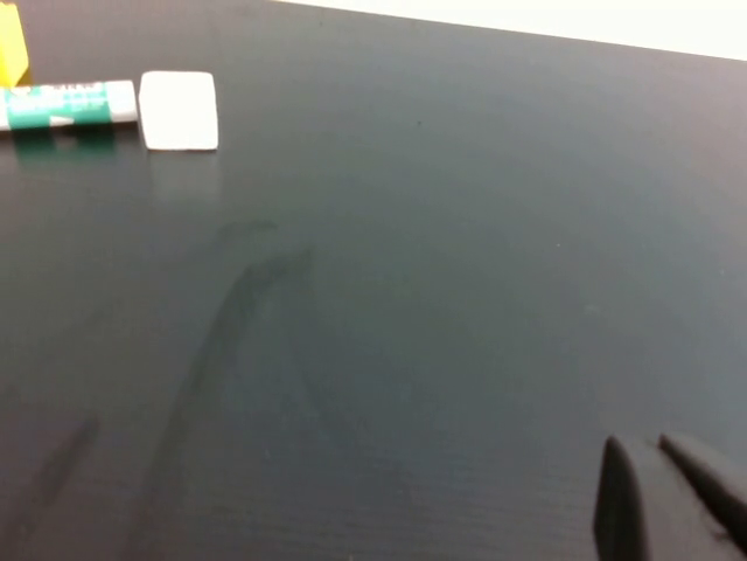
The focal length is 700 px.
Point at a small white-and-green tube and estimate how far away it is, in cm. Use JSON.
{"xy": [99, 102], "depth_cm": 29.8}
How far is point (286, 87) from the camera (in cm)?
35.3
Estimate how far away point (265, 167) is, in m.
0.297
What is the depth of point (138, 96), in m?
0.329
